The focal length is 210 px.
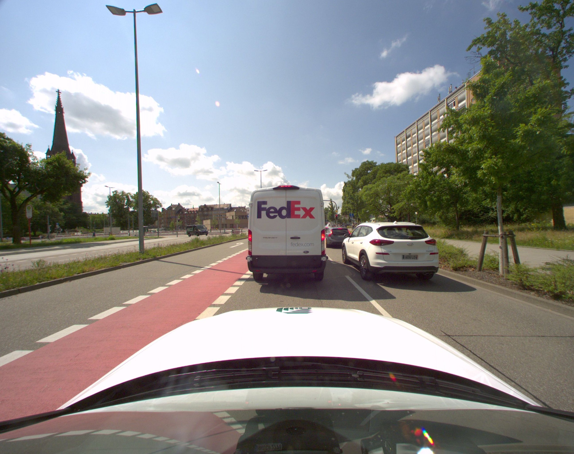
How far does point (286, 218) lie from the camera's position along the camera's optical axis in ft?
17.5

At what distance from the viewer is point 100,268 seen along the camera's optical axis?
24.5 ft

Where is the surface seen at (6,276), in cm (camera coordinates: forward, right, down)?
(537, -710, 126)

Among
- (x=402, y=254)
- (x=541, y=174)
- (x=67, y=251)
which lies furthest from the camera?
(x=67, y=251)

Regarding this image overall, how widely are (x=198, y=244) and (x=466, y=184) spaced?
15480mm

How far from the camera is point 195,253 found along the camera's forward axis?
12627mm

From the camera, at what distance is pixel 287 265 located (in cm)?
520

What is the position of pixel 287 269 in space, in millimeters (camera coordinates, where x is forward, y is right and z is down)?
(5169, -84, 1048)

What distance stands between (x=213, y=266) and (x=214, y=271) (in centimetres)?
109

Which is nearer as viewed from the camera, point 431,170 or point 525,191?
point 525,191

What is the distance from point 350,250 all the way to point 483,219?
88.7 ft

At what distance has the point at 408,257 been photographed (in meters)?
5.40

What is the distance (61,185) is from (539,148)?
1407 inches

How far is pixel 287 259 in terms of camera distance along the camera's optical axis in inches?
205

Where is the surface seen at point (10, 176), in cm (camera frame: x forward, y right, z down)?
(2066, -2700, -468)

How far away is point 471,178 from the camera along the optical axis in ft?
20.1

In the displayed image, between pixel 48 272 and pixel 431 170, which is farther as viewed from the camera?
pixel 431 170

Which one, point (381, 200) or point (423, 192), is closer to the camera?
point (423, 192)

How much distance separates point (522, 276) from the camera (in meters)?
4.67

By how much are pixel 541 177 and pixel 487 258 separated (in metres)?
10.9

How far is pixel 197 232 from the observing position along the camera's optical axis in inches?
1559

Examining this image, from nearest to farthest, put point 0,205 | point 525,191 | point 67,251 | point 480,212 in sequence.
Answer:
1. point 525,191
2. point 67,251
3. point 480,212
4. point 0,205

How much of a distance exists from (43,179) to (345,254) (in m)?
30.8
